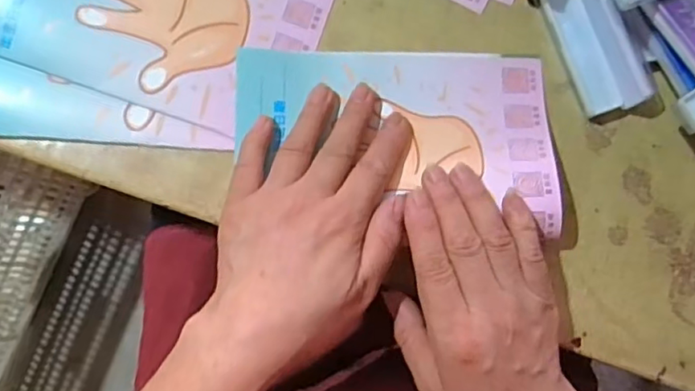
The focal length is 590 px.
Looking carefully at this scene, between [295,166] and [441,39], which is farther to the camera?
[441,39]

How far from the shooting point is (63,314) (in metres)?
1.153

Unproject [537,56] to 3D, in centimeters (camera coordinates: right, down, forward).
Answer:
(13.7, -9.9, 41.0)

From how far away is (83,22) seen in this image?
398 millimetres

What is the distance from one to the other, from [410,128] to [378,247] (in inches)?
3.64

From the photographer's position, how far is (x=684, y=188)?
15.57 inches

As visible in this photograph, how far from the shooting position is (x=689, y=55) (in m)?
0.360

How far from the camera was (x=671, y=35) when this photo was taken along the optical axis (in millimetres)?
367

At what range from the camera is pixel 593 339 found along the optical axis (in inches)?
15.09

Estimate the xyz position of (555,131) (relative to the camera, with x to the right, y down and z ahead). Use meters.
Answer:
(0.148, -0.045, 0.403)

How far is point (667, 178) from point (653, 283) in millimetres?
75

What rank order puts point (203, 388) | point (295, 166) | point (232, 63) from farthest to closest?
point (232, 63) → point (295, 166) → point (203, 388)

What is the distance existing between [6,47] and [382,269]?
279 mm

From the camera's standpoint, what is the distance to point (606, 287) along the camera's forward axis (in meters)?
0.388

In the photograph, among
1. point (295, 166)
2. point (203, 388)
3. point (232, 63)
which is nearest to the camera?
point (203, 388)

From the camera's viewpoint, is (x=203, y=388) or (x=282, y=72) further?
(x=282, y=72)

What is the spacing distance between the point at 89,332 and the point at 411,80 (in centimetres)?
97.0

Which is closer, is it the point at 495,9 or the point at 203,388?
the point at 203,388

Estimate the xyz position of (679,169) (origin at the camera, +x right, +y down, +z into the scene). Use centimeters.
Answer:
(23.6, -1.9, 39.7)

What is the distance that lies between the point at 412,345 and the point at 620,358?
146 mm

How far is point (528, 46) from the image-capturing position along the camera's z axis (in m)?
0.412

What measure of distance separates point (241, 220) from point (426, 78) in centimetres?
16.1

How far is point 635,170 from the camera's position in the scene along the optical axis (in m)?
0.399
